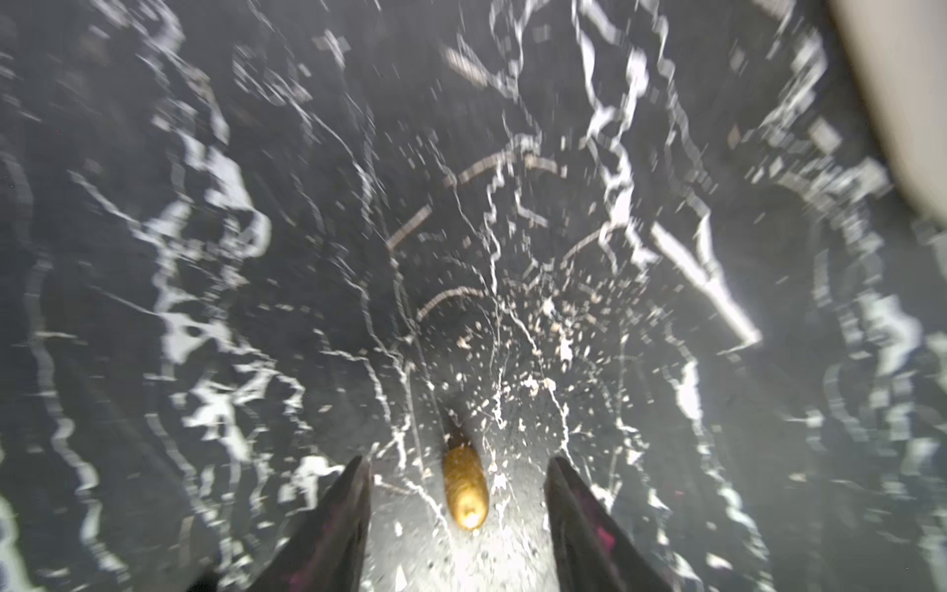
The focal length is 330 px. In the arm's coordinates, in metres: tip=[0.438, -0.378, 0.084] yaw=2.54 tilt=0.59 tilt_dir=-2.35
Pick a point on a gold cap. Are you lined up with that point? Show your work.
Gold cap: pixel (465, 495)
Spot straight below the gripper: (447, 416)
Offset right in the picture ≈ 0.005 m
Offset up in the picture ≈ -0.020 m
Picture right, in the arm's axes = (cos(yaw), sin(yaw)) = (cos(2.54), sin(2.54)) = (-0.824, 0.566)
Picture up, in the arm's axes = (-sin(yaw), cos(yaw)) = (-0.566, -0.824)
Move = offset right * picture right + offset up * picture up = 0.005 * (-0.824, 0.566) + (-0.020) * (-0.566, -0.824) = (0.007, 0.019) m
Target = tip + move = (0.438, -0.378) + (0.007, 0.019) = (0.445, -0.359) m
Distance to move = sqrt(0.007^2 + 0.019^2) = 0.02025 m
Lined up (within 0.02 m)? 0.02025 >= 0.02, so no
